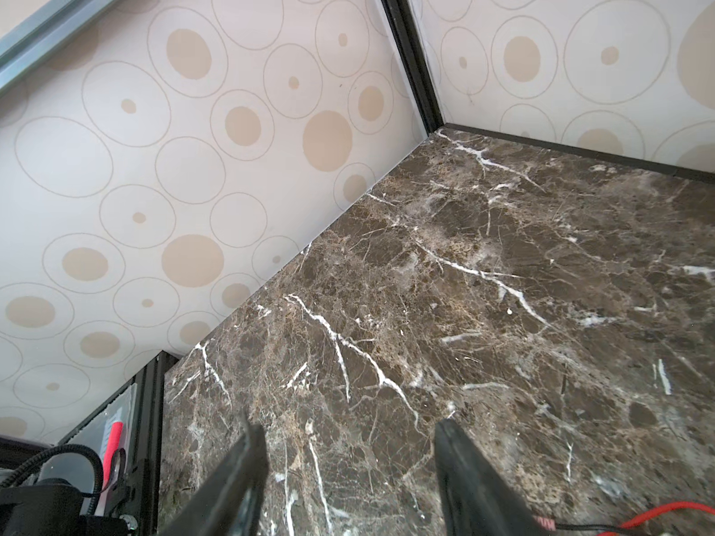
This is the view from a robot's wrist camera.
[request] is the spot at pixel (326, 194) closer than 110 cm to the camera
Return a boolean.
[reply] True
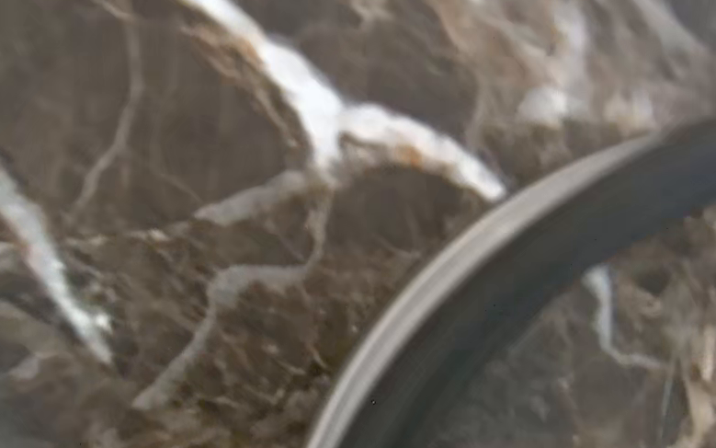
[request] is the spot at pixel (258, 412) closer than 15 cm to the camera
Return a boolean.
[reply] True
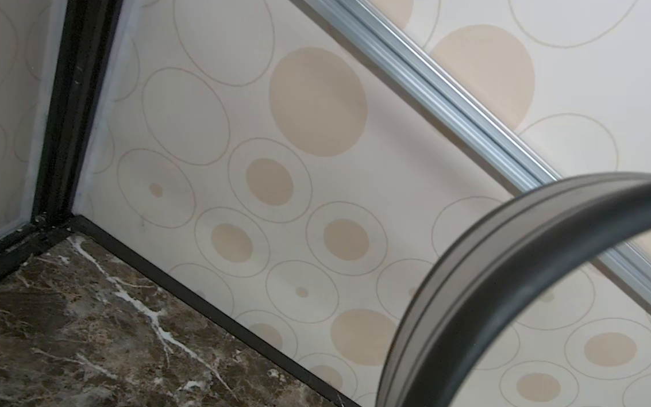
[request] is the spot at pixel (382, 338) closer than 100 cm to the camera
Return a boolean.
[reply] True
